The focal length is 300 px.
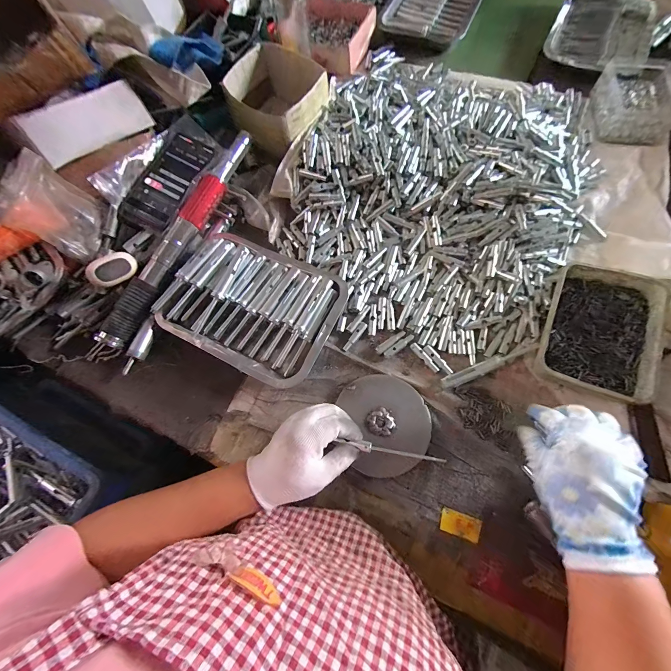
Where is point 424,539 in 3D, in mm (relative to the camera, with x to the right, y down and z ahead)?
(105, 240, 350)

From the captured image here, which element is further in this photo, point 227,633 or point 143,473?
point 143,473

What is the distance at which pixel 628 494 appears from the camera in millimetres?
256

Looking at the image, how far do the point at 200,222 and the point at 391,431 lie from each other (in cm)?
42.8

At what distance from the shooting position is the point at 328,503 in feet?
1.22

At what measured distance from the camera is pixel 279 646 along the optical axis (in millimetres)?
184

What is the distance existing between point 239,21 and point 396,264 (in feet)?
2.15

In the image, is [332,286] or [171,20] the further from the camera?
[171,20]

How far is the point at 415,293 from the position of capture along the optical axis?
0.46m

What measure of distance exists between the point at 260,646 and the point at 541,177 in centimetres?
64.5

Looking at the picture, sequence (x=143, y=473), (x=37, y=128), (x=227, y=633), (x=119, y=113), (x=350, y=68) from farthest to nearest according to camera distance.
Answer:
(x=350, y=68) → (x=143, y=473) → (x=119, y=113) → (x=37, y=128) → (x=227, y=633)

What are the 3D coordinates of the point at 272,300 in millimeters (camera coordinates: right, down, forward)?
(-93, -52, 439)

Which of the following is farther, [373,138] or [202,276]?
[373,138]

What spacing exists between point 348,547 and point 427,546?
0.361ft

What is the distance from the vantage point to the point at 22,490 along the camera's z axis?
0.48m

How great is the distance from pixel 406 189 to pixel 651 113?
1.559ft

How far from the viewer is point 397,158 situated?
0.50 metres

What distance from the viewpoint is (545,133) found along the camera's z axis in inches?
19.44

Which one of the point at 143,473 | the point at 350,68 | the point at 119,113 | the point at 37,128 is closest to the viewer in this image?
the point at 37,128

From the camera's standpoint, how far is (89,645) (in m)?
0.17

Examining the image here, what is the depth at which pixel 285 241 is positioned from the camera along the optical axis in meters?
0.50

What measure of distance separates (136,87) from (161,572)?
0.66 m

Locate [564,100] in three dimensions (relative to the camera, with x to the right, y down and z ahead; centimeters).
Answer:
(43.1, -44.3, 56.3)
